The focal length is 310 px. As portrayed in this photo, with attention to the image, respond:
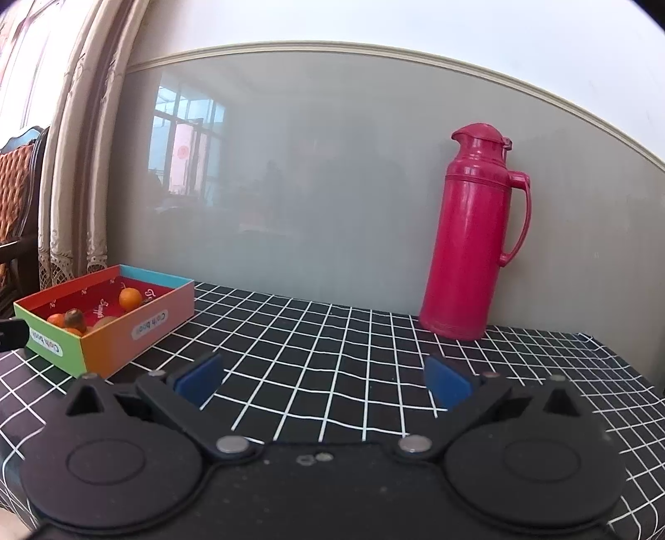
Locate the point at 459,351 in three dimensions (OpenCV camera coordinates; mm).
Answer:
(221, 113, 465)

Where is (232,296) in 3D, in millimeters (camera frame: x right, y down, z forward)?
(-180, 27, 585)

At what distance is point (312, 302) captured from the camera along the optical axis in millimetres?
616

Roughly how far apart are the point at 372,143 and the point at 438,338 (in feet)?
1.304

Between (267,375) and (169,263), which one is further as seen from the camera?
(169,263)

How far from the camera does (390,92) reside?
54.3cm

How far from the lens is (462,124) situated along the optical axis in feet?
1.767

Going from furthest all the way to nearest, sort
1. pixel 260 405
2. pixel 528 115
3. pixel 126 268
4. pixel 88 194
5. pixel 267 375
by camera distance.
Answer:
pixel 88 194
pixel 528 115
pixel 126 268
pixel 267 375
pixel 260 405

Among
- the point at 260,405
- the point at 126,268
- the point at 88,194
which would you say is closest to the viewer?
the point at 260,405

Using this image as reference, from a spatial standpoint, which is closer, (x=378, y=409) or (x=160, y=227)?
(x=378, y=409)

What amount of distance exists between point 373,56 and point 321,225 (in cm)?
39.6

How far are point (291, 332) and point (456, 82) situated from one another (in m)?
0.606

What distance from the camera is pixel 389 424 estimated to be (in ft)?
0.941

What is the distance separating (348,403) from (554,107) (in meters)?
0.766

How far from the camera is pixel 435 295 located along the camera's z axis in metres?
0.540

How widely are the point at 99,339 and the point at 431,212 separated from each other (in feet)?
1.949

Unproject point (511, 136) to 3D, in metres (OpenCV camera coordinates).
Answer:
(0.405, -0.317, 0.527)

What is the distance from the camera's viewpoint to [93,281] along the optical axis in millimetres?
406

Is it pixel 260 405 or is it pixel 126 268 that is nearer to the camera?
pixel 260 405

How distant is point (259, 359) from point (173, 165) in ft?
1.730

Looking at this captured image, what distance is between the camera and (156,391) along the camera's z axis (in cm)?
7.2

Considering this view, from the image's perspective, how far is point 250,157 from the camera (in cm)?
60.9

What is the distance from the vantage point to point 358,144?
1.895 feet
